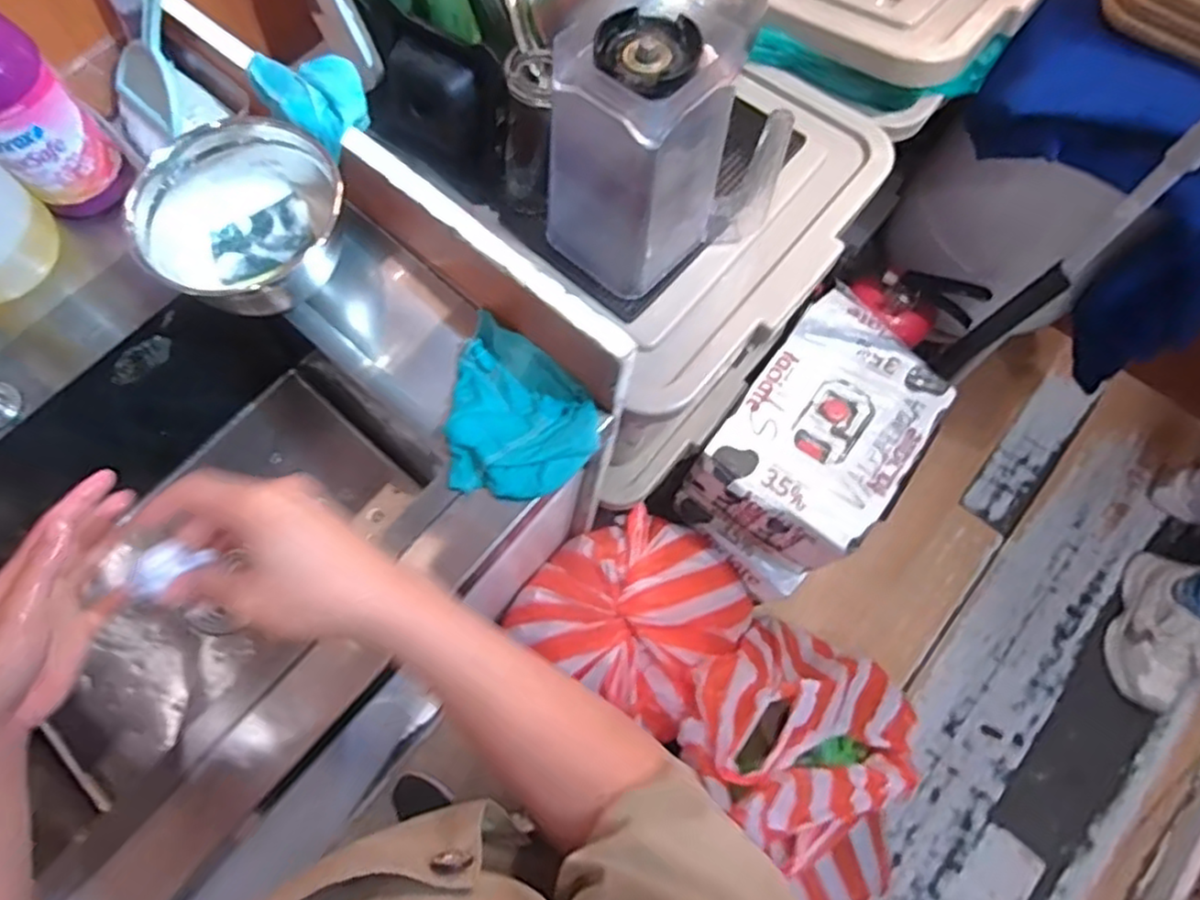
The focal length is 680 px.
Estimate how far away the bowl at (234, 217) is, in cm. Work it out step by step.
Edges: (124, 213), (341, 213)
Real size ≈ 18.5 cm
Apparent size = 341 - 124 = 217 px
Depth = focal length * real size / apparent size = 680 * 18.5 / 217 = 58.0 cm
